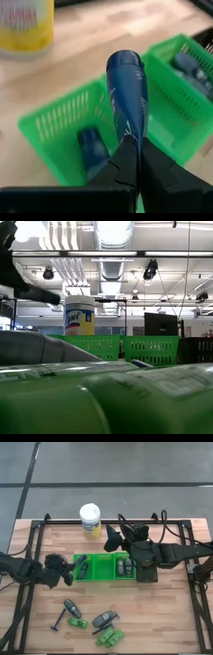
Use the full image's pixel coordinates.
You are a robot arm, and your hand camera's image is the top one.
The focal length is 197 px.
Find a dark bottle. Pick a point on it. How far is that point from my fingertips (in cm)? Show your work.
Where the fingertips would meet: pixel (135, 145), depth ≈ 11.0 cm
Dark bottle: pixel (93, 148), depth ≈ 23.0 cm
Ahead = object depth - fingertip depth = 23.0 - 11.0 = 12.0 cm
Right of the fingertips ≈ -3.8 cm
Down from the fingertips ≈ 2.5 cm
Total distance = √(ahead² + right² + down²) = √(12.0² + (-3.8)² + 2.5²) = 12.8 cm
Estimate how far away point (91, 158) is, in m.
0.23
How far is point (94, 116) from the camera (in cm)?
29.0
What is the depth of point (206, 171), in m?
0.31
